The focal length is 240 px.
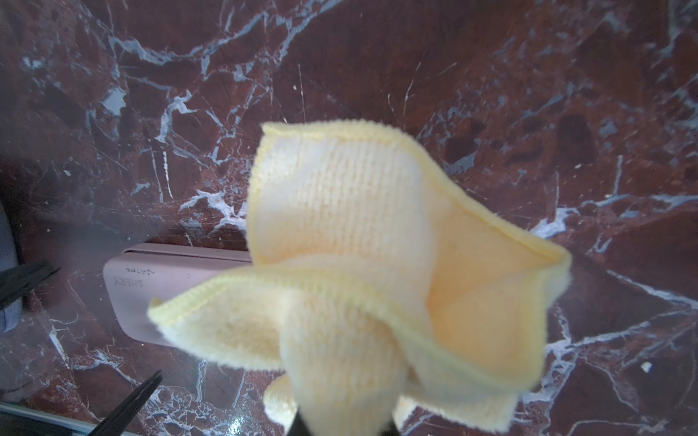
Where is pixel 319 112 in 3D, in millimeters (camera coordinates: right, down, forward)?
(-14, -61, 149)

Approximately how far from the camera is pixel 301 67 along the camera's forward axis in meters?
0.144

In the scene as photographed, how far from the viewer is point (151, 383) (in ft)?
0.528

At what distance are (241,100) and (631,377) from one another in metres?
0.308

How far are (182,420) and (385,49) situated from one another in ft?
1.233

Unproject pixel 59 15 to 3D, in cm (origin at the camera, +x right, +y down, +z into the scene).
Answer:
(-18.6, -12.4, 16.0)

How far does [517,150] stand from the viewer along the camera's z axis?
137mm

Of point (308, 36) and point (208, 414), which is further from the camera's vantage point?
point (208, 414)

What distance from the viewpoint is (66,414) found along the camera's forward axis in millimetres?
306

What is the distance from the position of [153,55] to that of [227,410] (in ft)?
0.961

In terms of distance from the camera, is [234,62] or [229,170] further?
[229,170]

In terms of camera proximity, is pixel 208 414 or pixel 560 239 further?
pixel 208 414

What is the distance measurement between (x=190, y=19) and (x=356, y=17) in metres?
0.101

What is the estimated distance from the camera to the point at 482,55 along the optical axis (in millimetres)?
127

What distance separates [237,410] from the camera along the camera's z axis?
24.4 centimetres

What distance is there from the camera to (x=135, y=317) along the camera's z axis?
188mm

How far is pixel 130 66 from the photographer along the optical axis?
0.531 feet

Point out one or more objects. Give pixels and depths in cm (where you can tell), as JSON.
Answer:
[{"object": "yellow cloth", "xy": [378, 245]}, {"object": "case", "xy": [169, 287], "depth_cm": 17.1}]
